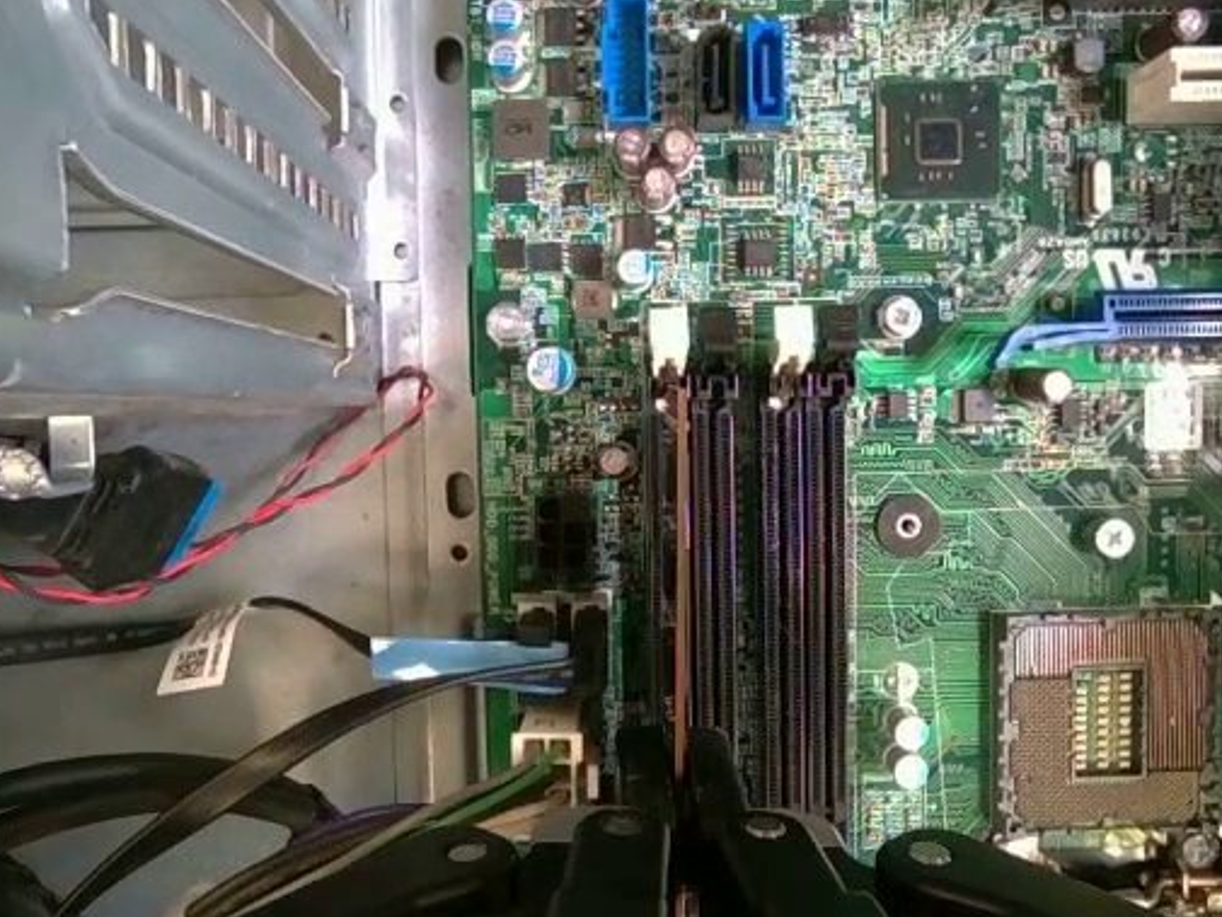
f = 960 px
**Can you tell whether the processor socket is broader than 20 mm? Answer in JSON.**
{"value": true}

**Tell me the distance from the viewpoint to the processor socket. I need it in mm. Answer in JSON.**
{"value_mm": 182}

